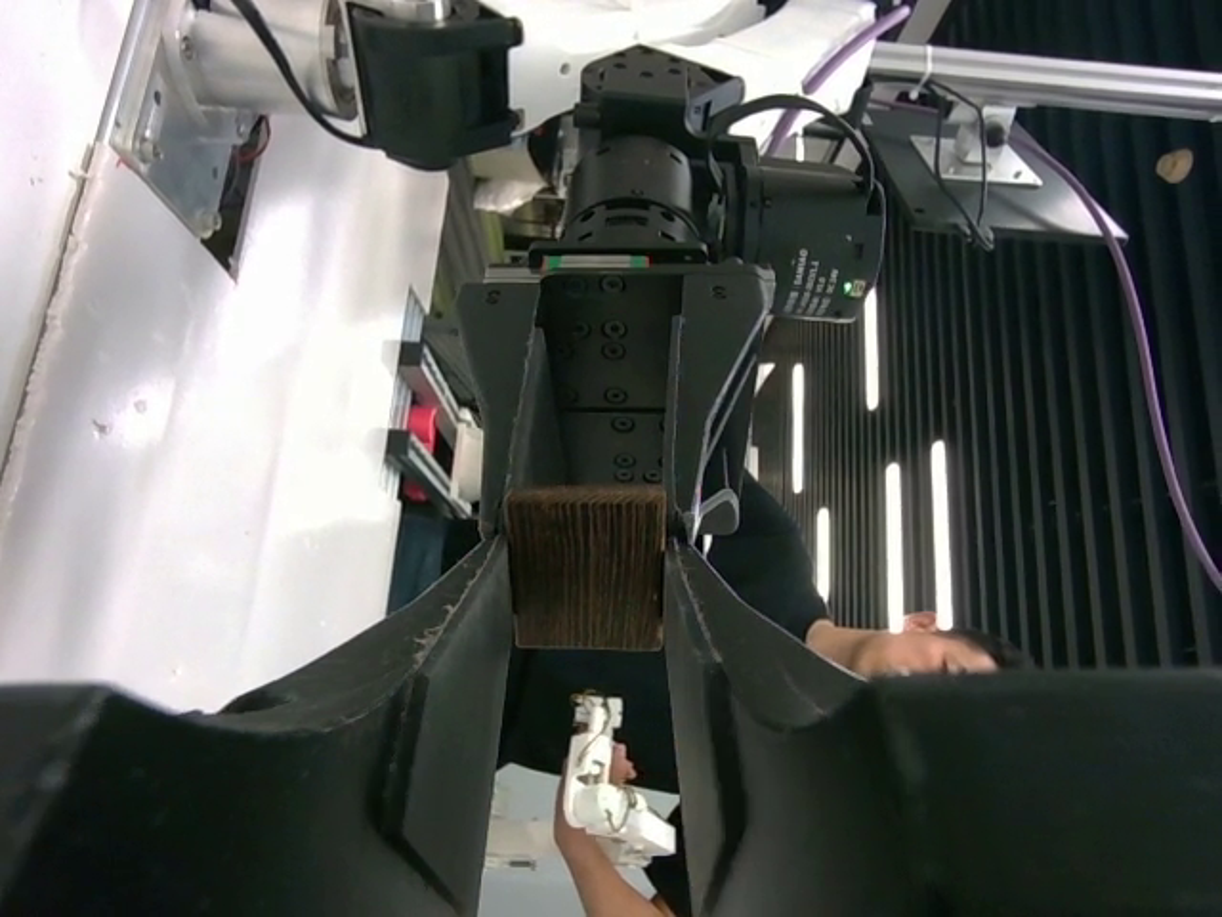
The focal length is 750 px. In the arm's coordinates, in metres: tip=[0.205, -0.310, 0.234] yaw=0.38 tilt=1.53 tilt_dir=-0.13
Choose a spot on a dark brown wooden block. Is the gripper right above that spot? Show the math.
Dark brown wooden block: pixel (587, 545)
Where the gripper would land: (584, 552)
Offset right in the image ~ 0.001 m
Offset up in the image ~ 0.006 m
Image right, in the arm's axes = (cos(yaw), sin(yaw)) = (cos(0.38), sin(0.38)) = (0.929, 0.371)
Image up, in the arm's axes = (-sin(yaw), cos(yaw)) = (-0.371, 0.929)
Move = offset right * image right + offset up * image up = 0.001 * (0.929, 0.371) + 0.006 * (-0.371, 0.929) = (-0.001, 0.006) m
Goal = tip + move = (0.205, -0.310) + (-0.001, 0.006) = (0.204, -0.304) m
Length of the move = sqrt((-0.001)**2 + 0.006**2) = 0.006 m
Lined up (within 0.02 m)? 0.006 < 0.02, so yes
